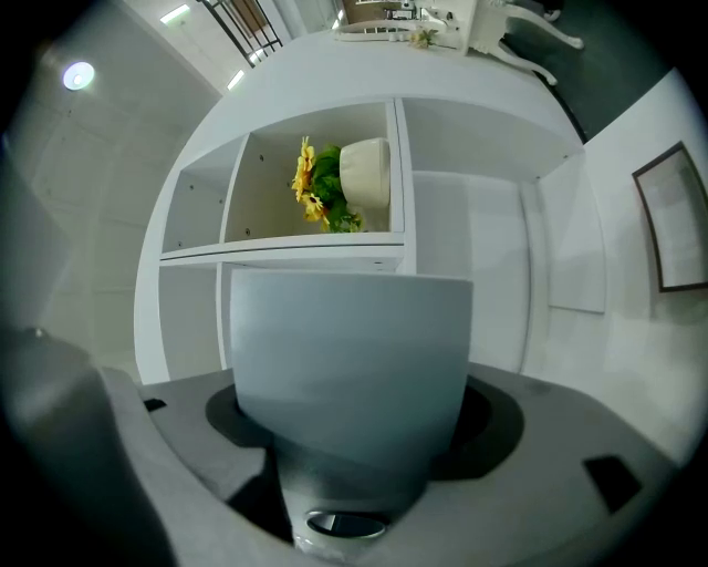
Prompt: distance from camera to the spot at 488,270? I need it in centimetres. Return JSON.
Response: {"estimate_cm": 41.0}

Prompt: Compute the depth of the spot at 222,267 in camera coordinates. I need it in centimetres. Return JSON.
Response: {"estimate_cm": 26.3}

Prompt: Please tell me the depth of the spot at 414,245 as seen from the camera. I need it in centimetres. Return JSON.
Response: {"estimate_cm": 20.7}

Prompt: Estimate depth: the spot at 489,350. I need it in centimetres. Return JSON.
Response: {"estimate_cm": 39.8}

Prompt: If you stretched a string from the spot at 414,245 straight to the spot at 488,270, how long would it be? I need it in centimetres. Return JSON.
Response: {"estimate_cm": 36.6}

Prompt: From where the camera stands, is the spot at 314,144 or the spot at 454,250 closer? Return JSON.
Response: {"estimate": "spot at 314,144"}

